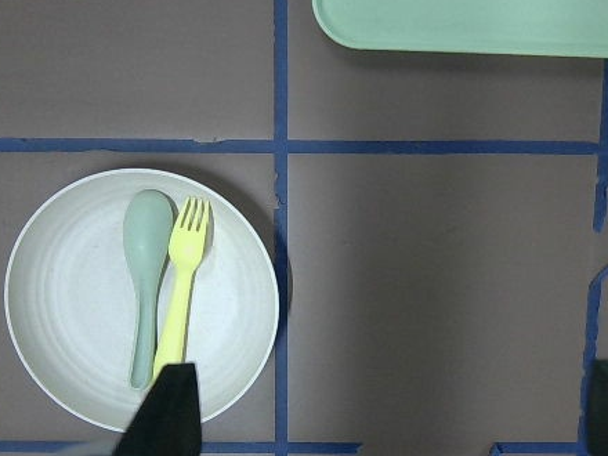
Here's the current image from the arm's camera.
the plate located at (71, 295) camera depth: 50.2 cm
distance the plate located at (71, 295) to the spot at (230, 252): 12.6 cm
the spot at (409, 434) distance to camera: 50.7 cm
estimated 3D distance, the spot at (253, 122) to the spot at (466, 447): 30.1 cm
